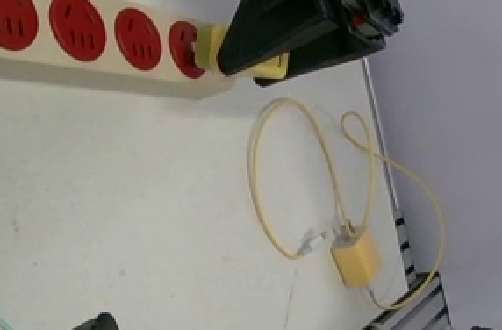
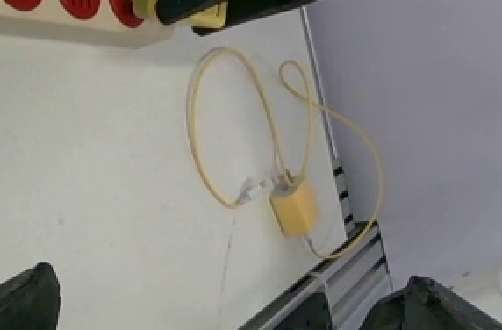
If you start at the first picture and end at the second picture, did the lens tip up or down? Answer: Down
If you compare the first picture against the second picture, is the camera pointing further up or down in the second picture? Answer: Down
